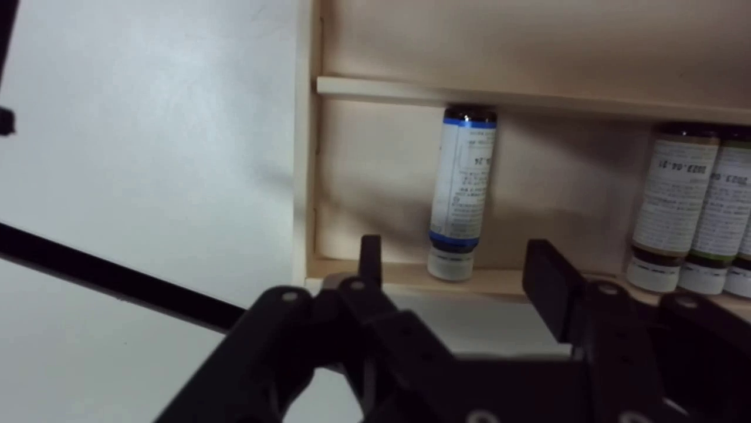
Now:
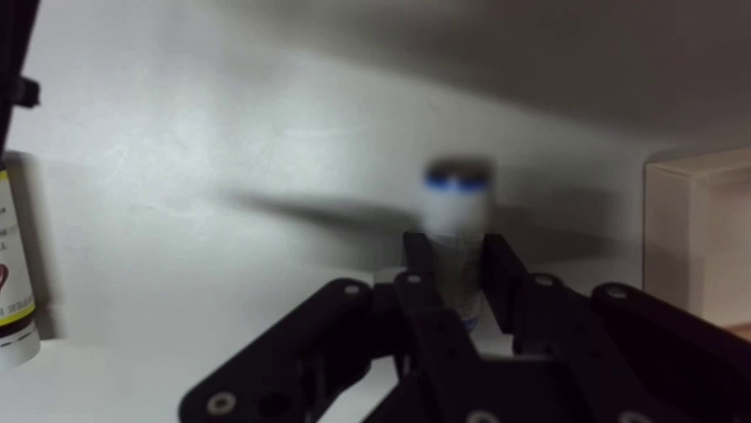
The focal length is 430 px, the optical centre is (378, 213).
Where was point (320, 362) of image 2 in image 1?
on the gripper
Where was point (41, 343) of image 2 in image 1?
out of view
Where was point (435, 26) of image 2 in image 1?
out of view
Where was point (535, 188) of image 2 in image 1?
out of view
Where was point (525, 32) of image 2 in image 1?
out of view
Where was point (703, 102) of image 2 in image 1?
out of view
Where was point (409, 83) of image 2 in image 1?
out of view
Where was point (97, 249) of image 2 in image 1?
out of view
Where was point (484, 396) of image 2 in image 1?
on the gripper
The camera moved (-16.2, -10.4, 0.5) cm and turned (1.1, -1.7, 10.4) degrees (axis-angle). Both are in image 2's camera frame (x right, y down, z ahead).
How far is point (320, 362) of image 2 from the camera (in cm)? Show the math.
Same point in image 1: it moves with the camera, so can't triangulate
Depth: about 10.2 cm
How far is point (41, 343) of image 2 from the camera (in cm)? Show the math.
Same point in image 1: out of view, so can't triangulate
Depth: about 18.5 cm
